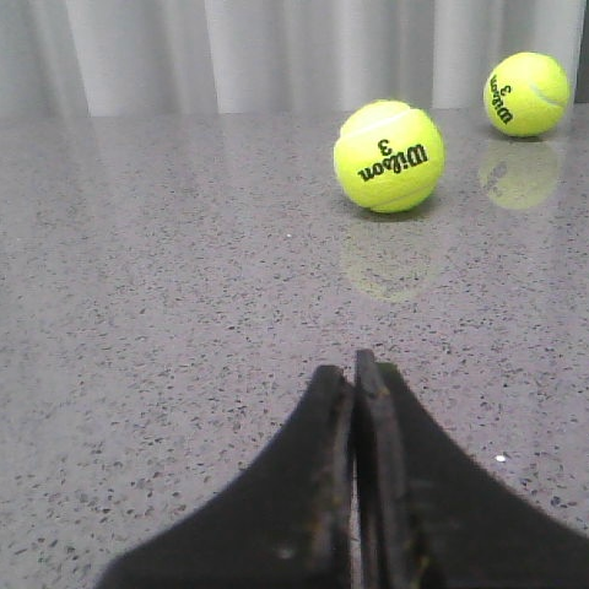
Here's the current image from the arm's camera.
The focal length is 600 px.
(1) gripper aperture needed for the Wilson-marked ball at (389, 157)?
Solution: 6.7cm
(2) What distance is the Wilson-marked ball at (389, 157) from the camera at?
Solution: 34.2cm
